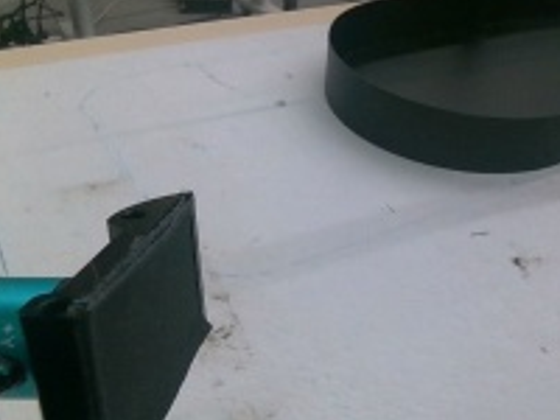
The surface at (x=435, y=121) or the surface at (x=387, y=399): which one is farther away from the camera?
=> The surface at (x=435, y=121)
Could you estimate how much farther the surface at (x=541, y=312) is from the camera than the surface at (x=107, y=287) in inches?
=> 5.4 inches
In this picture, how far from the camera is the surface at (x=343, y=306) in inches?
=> 8.4 inches
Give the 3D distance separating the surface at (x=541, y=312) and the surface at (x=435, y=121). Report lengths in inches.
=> 4.0 inches
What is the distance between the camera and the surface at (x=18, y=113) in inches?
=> 12.6 inches
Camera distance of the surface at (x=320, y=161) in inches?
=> 11.5 inches
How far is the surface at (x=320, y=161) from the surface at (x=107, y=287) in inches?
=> 8.8 inches
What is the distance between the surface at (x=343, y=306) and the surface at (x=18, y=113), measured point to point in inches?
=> 8.0 inches
